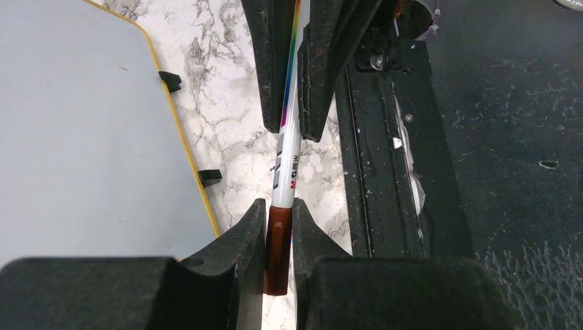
What is the depth value of the surface at 395,236? approximately 366 millimeters
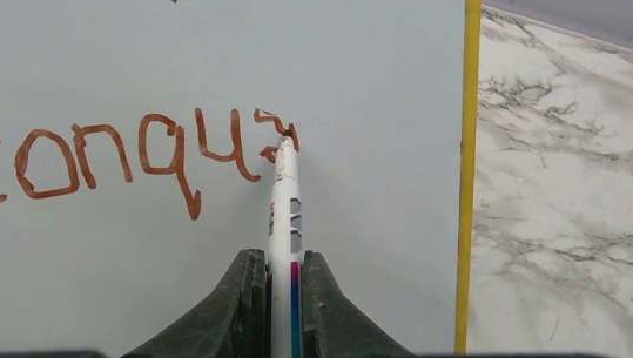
What is the depth value of the surface at 39,17? approximately 158 millimeters
